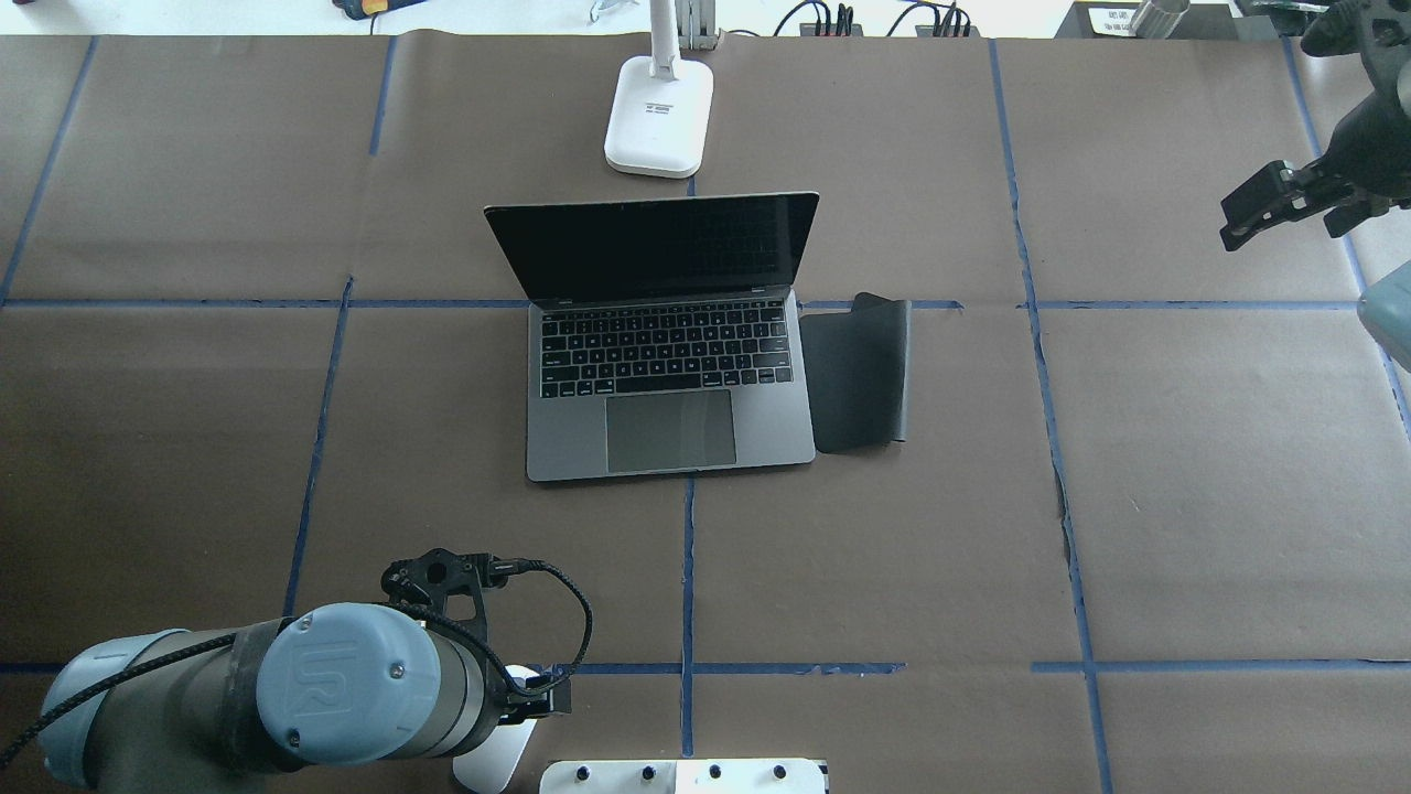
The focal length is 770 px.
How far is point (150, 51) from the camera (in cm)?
102.6
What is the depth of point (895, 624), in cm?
77.1
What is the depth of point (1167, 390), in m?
0.862
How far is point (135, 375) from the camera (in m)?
0.859
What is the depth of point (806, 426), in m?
0.833
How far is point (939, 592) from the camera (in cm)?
78.7
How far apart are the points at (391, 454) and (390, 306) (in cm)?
18.1
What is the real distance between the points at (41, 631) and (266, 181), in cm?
54.2
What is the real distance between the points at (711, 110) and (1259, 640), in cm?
84.7
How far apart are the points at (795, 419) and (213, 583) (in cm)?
62.0
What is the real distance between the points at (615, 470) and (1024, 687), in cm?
46.3
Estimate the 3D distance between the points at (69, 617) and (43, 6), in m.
0.989
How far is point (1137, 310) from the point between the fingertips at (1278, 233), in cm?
24.1
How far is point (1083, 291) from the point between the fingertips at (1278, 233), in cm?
24.9
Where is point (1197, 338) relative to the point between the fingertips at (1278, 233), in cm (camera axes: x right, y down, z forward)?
7.7, 7.2, 23.0
